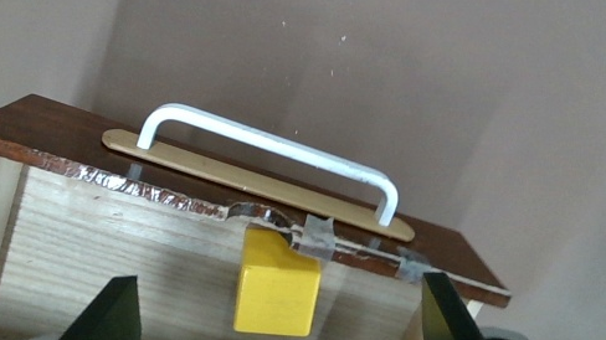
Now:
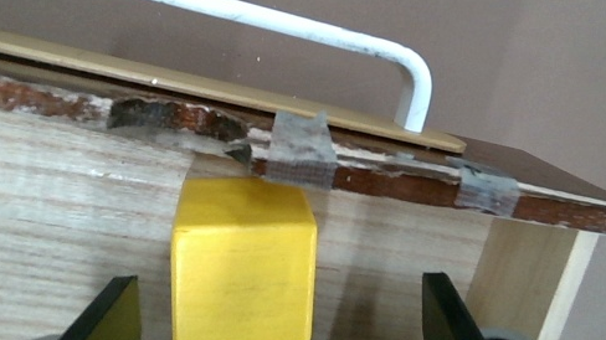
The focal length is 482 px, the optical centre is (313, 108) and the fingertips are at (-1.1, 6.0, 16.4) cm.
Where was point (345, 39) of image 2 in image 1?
[351, 172]
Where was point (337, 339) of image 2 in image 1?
[325, 334]
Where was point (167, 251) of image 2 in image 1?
[228, 267]
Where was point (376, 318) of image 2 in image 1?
[351, 325]
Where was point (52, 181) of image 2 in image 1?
[170, 220]
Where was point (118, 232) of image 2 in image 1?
[202, 253]
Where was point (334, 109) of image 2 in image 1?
[339, 204]
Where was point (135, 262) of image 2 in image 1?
[208, 271]
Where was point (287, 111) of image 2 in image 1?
[313, 211]
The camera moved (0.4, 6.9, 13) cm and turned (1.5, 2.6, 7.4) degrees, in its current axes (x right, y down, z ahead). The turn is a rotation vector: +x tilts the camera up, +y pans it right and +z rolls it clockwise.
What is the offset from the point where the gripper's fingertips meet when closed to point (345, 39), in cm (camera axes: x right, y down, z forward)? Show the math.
In image 1: (351, 172)
Lens distortion: small
Without the rotation = (351, 172) rotated by (-1.5, -2.6, -7.4) degrees = (338, 181)
Shift in y = 181 − 39 = 142 px
Pixels from centre = 181 − 108 = 73 px
Depth = (focal length × move down − pixels from centre × move ahead) ÷ shift = (482 × 6.9 − 73 × 13) ÷ 142 = (3325.8 − 949) ÷ 142 = 2376.8 ÷ 142 = 16.7 cm
Right of the camera = (x − centre x) × depth ÷ focal length = (345 − 313) × 16.7 ÷ 482 = 1.1 cm
Down from the camera = (y − centre y) × depth ÷ focal length = (39 − 108) × 16.7 ÷ 482 = -2.4 cm
From the fingertips = (right, down, depth) − fingertips = (1.1, -2.4, 16.7) − (-1.1, 6.0, 16.4) = (2.2, -8.4, 0.3) cm
Would the fingertips close on that exact spot? no
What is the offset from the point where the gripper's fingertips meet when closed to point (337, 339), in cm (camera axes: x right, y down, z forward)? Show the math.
In image 1: (325, 334)
Lens distortion: small
Without the rotation = (325, 334) rotated by (-1.5, -2.6, -7.4) degrees = (333, 347)
Shift in y = 347 − 339 = 8 px, too small to triangulate
Estimated depth ≈ 23.1 cm
Right of the camera = (x − centre x) × depth ÷ focal length = (337 − 313) × 23.1 ÷ 482 = 1.2 cm
Down from the camera = (y − centre y) × depth ÷ focal length = (339 − 108) × 23.1 ÷ 482 = 11.1 cm
From the fingertips = (right, down, depth) − fingertips = (1.2, 11.1, 23.1) − (-1.1, 6.0, 16.4) = (2.3, 5.1, 6.7) cm
Would the fingertips close on that exact spot? no
